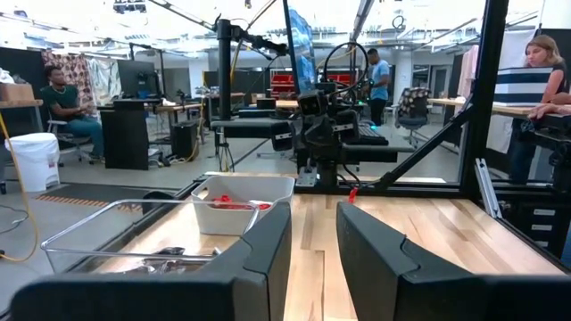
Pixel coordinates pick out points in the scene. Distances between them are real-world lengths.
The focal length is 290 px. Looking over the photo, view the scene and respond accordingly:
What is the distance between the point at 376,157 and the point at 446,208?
40.0 cm

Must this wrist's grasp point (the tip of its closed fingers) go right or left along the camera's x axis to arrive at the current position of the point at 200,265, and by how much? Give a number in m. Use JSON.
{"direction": "left", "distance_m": 0.145}

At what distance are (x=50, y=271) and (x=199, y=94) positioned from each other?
3.629 metres

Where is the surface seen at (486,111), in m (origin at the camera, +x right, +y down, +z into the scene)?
(0.461, -0.121, 0.665)

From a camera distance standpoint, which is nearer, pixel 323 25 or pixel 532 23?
pixel 532 23

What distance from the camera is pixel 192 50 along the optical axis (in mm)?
4764

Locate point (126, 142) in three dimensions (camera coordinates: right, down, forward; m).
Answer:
(-2.281, -0.296, 4.052)

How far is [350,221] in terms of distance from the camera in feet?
0.288

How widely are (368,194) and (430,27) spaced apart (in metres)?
4.645

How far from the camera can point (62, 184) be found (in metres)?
3.531

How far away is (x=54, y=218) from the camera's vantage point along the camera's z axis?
102.94 inches

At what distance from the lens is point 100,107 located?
4.050m

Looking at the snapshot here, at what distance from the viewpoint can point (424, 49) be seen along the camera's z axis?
14.763ft

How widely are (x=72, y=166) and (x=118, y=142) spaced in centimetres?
91.3

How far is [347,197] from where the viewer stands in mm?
746

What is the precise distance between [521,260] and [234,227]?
0.488m

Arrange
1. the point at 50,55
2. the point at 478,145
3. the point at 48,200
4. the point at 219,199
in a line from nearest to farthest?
the point at 219,199, the point at 478,145, the point at 48,200, the point at 50,55

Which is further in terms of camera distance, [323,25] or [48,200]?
[323,25]

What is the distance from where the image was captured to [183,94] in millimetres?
4558

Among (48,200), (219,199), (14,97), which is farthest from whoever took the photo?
(14,97)

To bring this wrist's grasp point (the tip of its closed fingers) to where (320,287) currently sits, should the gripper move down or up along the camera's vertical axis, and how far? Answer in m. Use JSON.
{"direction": "down", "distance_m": 0.157}

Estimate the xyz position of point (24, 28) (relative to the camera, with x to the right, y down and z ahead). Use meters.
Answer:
(-3.960, -2.032, 4.311)

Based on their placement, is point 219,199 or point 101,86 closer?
point 219,199

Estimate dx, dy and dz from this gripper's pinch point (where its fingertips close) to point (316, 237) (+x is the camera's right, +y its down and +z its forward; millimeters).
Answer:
(43, 122, 438)

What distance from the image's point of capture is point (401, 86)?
4632 millimetres

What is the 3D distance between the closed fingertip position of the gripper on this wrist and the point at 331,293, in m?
0.331

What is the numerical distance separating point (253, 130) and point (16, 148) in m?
3.320
